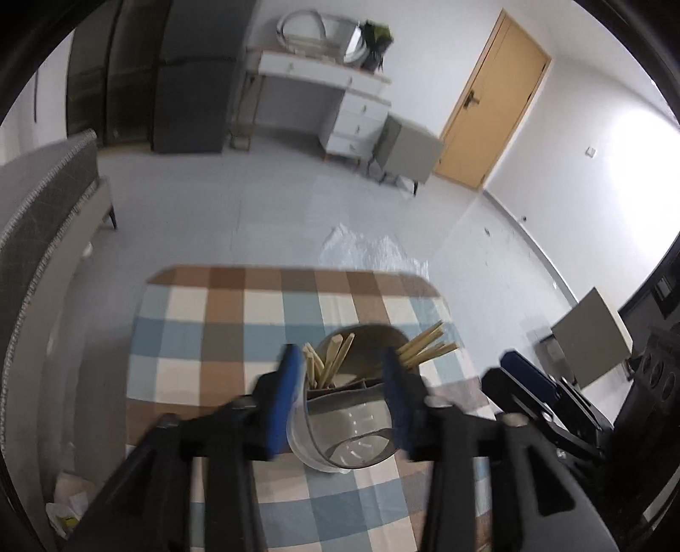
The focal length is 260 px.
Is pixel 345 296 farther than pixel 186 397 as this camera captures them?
Yes

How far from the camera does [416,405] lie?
0.268 ft

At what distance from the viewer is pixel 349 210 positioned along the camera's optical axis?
1352 mm

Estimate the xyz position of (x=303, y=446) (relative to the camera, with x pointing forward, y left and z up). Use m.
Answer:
(0.224, 0.036, -0.155)

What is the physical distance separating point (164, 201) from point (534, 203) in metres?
3.119

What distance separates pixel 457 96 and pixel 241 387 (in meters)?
2.687

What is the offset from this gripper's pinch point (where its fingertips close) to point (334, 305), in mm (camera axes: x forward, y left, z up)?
(313, 8, 8)

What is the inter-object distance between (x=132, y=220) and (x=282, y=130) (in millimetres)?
1469

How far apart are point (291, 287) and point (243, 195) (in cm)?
94.2

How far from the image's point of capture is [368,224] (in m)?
1.311

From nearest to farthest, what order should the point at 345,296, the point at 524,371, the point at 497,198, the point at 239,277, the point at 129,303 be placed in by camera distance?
the point at 524,371
the point at 239,277
the point at 345,296
the point at 129,303
the point at 497,198

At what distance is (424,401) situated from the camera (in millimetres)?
83

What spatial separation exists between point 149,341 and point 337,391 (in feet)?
0.922

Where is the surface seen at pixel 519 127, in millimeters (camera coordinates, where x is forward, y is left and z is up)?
(2022, -2065, 1857)

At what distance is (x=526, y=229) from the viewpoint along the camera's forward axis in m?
2.217

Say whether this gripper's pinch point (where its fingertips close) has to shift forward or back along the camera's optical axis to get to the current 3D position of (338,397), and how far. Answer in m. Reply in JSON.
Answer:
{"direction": "forward", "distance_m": 0.074}

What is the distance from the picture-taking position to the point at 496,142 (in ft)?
7.207

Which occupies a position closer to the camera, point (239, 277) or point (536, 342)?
point (239, 277)

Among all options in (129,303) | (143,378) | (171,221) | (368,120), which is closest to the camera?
(143,378)

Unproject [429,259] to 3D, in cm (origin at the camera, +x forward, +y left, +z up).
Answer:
(128.5, -46.4, 15.7)

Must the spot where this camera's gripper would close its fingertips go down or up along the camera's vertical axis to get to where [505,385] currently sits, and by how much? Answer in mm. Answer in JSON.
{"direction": "down", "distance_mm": 20}

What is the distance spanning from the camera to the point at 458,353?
459 mm

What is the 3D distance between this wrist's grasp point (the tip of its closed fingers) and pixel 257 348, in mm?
252

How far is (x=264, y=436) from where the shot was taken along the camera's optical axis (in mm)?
69

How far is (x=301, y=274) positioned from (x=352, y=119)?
1482 mm

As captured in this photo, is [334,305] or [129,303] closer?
[334,305]

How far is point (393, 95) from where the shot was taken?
1.698 meters
